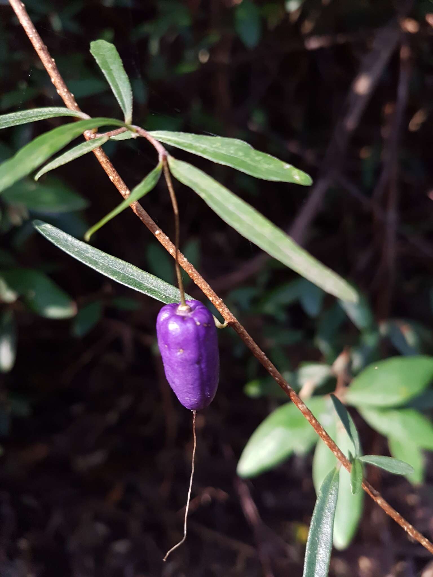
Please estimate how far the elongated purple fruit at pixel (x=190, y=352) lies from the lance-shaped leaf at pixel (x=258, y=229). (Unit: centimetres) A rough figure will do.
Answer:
4 centimetres
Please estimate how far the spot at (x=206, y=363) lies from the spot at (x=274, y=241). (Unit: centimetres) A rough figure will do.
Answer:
4 centimetres
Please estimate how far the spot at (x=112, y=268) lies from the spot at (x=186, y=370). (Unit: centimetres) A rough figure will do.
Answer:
3 centimetres
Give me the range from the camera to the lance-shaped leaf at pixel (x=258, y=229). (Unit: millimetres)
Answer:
137 millimetres
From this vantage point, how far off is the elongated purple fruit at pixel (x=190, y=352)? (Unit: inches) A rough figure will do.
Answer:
6 inches
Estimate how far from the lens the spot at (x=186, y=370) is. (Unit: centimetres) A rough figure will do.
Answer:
16 centimetres
